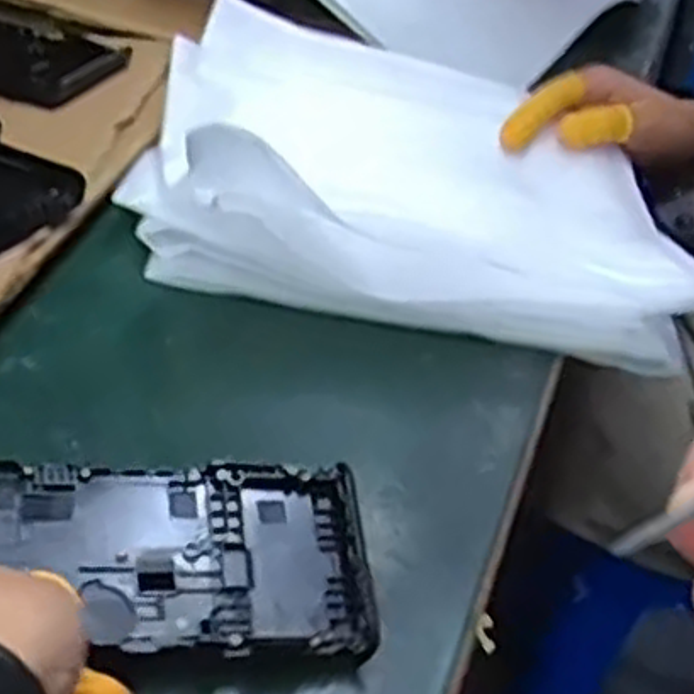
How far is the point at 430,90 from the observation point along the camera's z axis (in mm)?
655

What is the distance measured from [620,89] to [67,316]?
359mm

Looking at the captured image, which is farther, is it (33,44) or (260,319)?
(33,44)

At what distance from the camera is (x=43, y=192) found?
51.3cm

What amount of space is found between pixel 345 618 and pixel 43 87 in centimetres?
39.4

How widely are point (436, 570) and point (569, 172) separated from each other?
1.026 ft

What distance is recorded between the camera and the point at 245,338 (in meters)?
0.50

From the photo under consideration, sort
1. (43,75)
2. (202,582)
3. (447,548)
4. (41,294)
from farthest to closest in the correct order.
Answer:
(43,75)
(41,294)
(447,548)
(202,582)

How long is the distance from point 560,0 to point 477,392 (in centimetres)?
32.6

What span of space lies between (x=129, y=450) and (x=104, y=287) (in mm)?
113

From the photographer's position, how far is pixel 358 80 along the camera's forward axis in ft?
2.14

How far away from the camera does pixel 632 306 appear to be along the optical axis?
0.54 meters

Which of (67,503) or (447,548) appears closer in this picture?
(67,503)

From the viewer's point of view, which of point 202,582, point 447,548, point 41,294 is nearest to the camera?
point 202,582

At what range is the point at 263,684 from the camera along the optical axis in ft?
1.16

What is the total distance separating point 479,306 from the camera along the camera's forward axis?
52.6 centimetres

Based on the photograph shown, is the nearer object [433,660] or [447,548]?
[433,660]

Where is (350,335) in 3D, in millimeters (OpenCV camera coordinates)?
(1, -5, 512)

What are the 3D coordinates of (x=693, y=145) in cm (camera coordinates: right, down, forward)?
(21.5, -12.6, 71.6)

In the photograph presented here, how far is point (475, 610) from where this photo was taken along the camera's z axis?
1.311 ft

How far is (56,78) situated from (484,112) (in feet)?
0.82

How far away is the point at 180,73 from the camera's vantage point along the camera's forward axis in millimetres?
602

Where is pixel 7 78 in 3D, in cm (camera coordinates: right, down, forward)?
(-19.7, -15.6, 63.3)
